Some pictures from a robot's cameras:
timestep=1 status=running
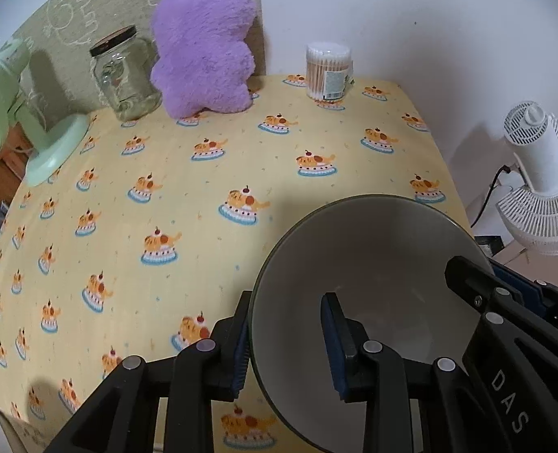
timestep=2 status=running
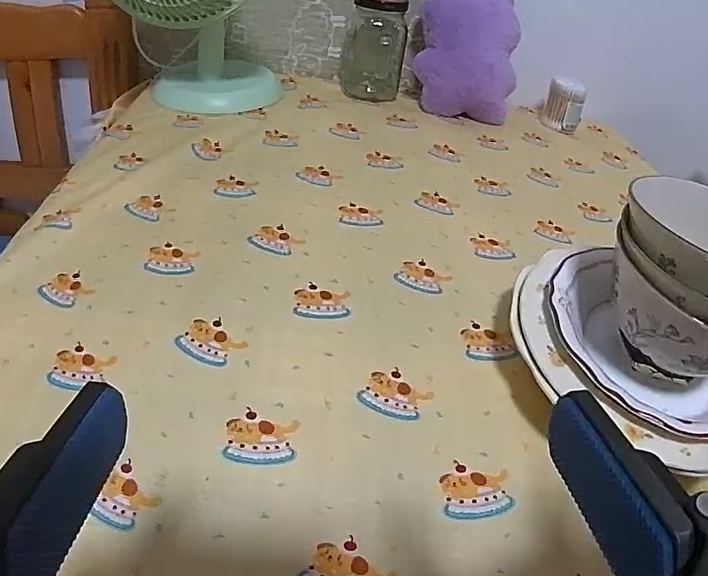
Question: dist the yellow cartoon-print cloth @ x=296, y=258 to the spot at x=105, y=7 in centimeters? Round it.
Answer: about 53cm

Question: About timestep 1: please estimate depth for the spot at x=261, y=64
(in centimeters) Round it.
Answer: about 33cm

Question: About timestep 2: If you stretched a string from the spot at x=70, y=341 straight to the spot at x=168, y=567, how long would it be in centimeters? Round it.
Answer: about 16cm

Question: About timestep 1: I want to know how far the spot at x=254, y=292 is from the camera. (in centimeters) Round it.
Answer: about 10cm

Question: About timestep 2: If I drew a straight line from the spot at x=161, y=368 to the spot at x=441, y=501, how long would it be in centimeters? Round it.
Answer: about 17cm

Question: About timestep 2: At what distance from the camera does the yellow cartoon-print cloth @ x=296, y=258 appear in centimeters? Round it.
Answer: about 39cm

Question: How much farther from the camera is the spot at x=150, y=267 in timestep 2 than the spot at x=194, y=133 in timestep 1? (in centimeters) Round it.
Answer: 8cm

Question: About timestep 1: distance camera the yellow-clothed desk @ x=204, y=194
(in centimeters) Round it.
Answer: about 23cm

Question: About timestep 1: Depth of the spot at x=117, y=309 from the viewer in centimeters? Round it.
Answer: about 18cm

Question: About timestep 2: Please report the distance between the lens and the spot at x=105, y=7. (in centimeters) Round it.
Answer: about 61cm

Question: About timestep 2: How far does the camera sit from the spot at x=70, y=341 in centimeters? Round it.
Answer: about 29cm

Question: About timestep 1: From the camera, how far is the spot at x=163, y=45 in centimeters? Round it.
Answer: about 22cm

